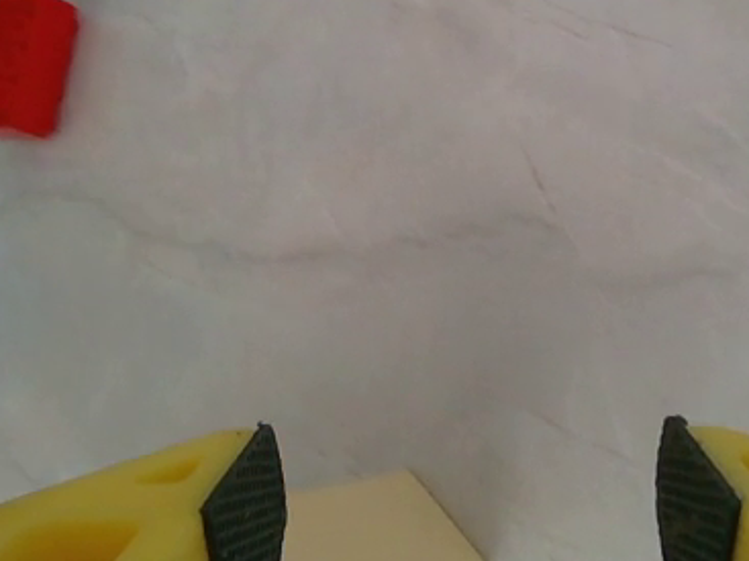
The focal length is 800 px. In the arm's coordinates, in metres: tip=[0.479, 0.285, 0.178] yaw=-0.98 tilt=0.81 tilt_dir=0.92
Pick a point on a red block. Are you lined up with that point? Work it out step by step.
Red block: pixel (23, 72)
Spot straight below the gripper: (644, 435)
Offset right in the picture ≈ -0.249 m
Offset up in the picture ≈ 0.150 m
Picture right, in the arm's axes = (cos(yaw), sin(yaw)) = (cos(-0.98), sin(-0.98)) = (0.557, -0.830)
Picture up, in the arm's axes = (-sin(yaw), cos(yaw)) = (0.830, 0.557)
Move = offset right × picture right + offset up × picture up = -0.249 × (0.557, -0.830) + 0.150 × (0.830, 0.557) = (-0.014, 0.290) m
Target = tip + move = (0.479, 0.285) + (-0.014, 0.290) = (0.465, 0.575) m
Distance to move = √((-0.014)² + 0.290²) = 0.290 m
Lined up (within 0.02 m)? 0.290 ≥ 0.02, so no
